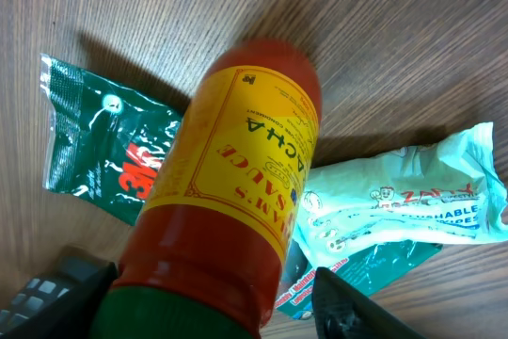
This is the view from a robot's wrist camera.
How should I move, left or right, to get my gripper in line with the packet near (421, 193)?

right

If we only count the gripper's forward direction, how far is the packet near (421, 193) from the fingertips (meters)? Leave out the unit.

0.060

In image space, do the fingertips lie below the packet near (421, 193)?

yes

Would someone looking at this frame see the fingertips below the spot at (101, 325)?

no

